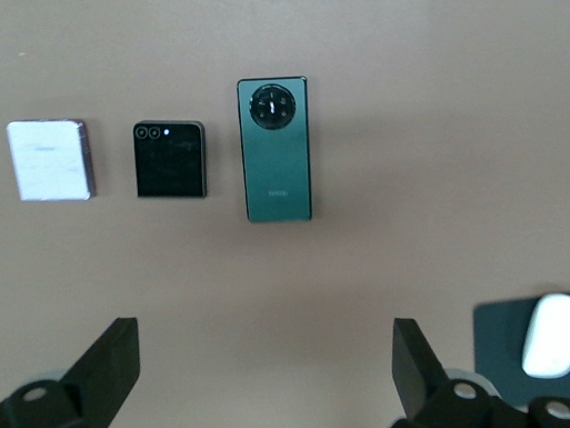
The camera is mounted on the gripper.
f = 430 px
Is the closest approach of the TCP's axis to the phone seen at [271, 102] within 5 centimeters? -> No.
Estimate how much forward motion is left before the fingertips draw even with the phone seen at [271, 102]. -> 28.8 centimeters.
